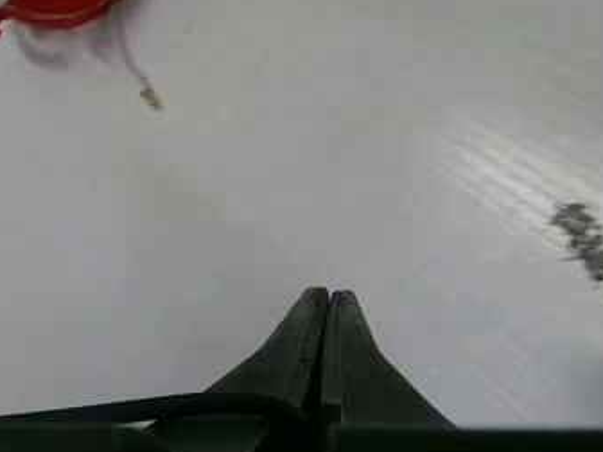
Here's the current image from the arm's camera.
more distant: the spot at pixel (341,34) or the spot at pixel (203,83): spot at pixel (203,83)
more distant: the spot at pixel (67,124) or the spot at pixel (367,122): spot at pixel (67,124)
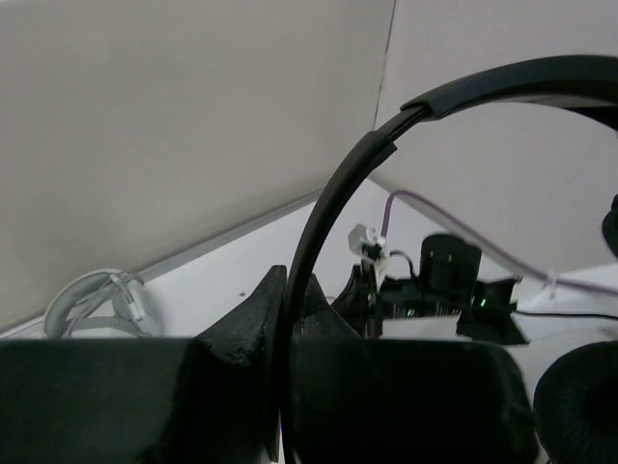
more distant: the spot at pixel (463,156) or the spot at pixel (85,294): spot at pixel (463,156)
more distant: the spot at pixel (39,43) or the spot at pixel (36,252): spot at pixel (36,252)
